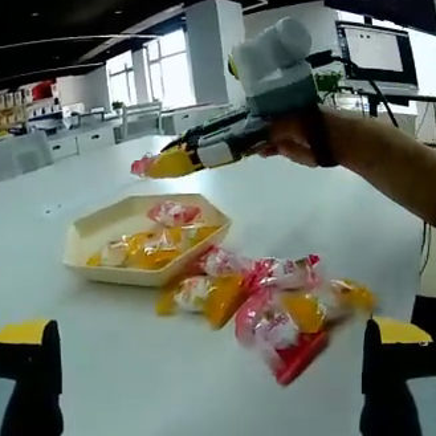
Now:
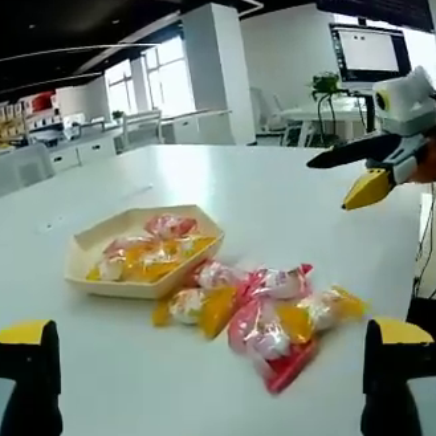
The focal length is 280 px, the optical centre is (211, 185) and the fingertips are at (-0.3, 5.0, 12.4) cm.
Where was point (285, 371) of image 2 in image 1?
[294, 362]
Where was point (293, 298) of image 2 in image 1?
[301, 289]
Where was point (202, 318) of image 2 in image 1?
[207, 307]
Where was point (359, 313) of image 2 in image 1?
[368, 304]
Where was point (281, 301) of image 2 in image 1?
[289, 291]
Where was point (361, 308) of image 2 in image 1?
[369, 299]
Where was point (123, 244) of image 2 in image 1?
[126, 230]
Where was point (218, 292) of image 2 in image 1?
[224, 280]
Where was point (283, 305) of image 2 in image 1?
[291, 295]
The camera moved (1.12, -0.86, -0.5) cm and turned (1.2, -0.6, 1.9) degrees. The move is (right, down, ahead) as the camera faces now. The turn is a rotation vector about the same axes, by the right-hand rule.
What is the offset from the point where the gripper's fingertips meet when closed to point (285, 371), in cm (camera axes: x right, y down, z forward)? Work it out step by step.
Same point in image 1: (294, 362)
Lens distortion: too large to triangulate
Depth by eye ≈ 15.9 cm
Right of the camera ≈ 5.2 cm
Down from the camera ≈ 13.0 cm
From the fingertips = (right, down, depth) - fingertips = (5.2, 13.0, 15.9) - (-0.3, 5.0, 12.4) = (5.5, 8.0, 3.5) cm
Between the fingers? no
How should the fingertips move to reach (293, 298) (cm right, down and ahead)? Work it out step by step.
Same point in image 1: (301, 289)
Lens distortion: large, but it mostly cancels out here
With the camera's turn undone = (301, 289) rotated by (-1.2, 0.6, -1.9) degrees = (309, 293)
Parallax in x = 309 - 293 = 16 px
Pixels from centre = 309 - 211 = 98 px
Depth = (focal length * move right - pixels from centre * move ahead) / parallax = (280 * 1.12 - 98 * (-0.5)) / 16 = (313.6 - (-49)) / 16 = 362.6 / 16 = 22.7 cm
Right of the camera ≈ 7.3 cm
Down from the camera ≈ 10.1 cm
From the fingertips = (right, down, depth) - fingertips = (7.3, 10.1, 22.7) - (-0.3, 5.0, 12.4) = (7.6, 5.1, 10.3) cm
Between the fingers? no
